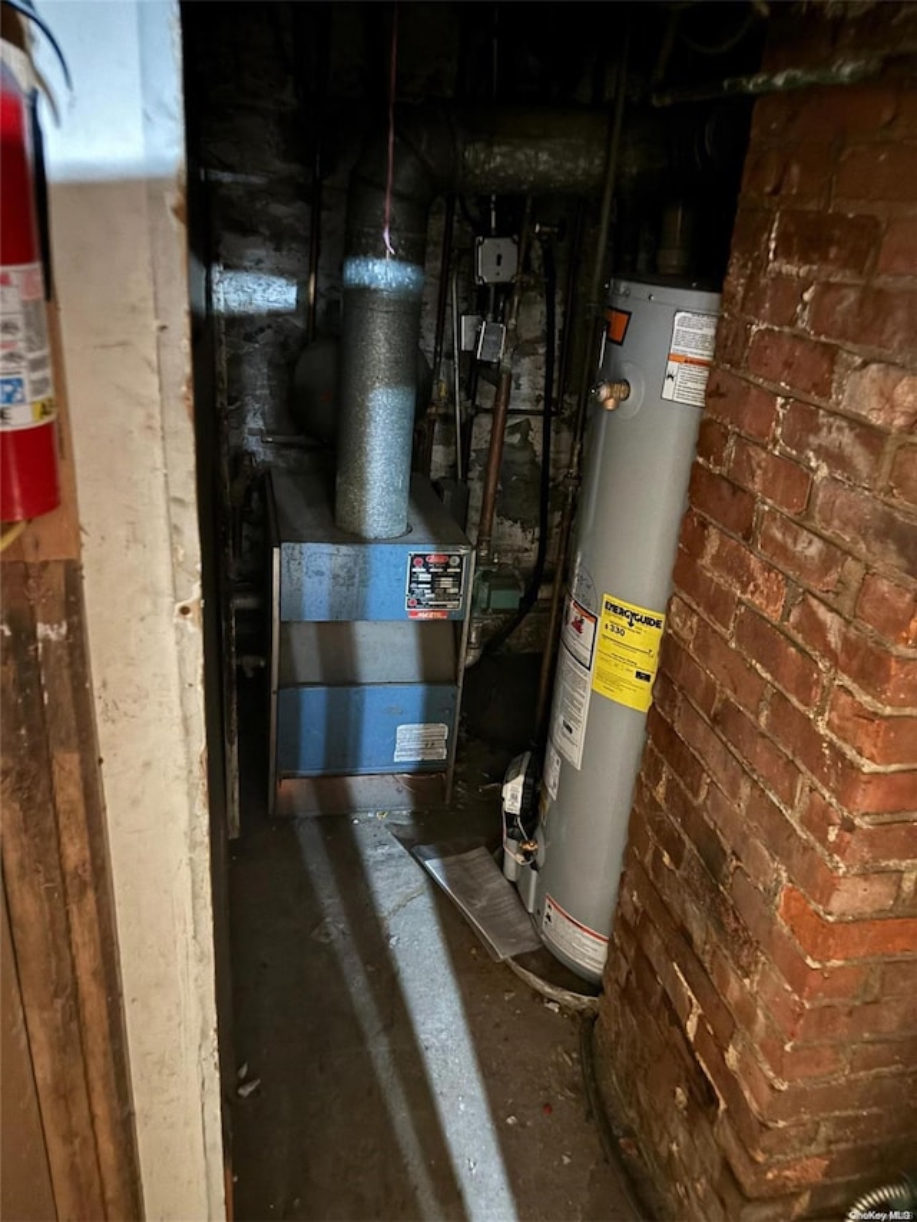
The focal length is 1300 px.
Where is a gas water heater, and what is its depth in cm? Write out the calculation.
Location: (616, 612)
Opposite edges: (565, 961), (668, 285)
Size in pixels = sqrt((668 - 565)^2 + (961 - 285)^2) = 684 px
Physical size ≈ 135.0 cm
Distance from the camera = focal length * physical size / size in pixels = 1300 * 135.0 / 684 = 256.6 cm
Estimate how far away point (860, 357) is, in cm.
188.0
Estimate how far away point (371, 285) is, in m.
2.844
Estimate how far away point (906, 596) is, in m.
1.823
